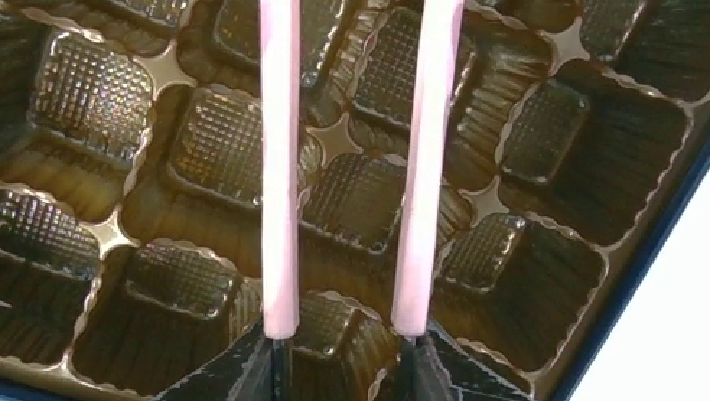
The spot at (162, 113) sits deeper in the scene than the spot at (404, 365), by 4 centimetres.
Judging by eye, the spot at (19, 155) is 17 centimetres from the camera.
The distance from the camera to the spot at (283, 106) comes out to 11 centimetres.
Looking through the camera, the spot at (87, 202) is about 16 centimetres away.
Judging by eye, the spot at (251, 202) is 20 centimetres from the camera.
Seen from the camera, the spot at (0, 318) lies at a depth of 17 centimetres.
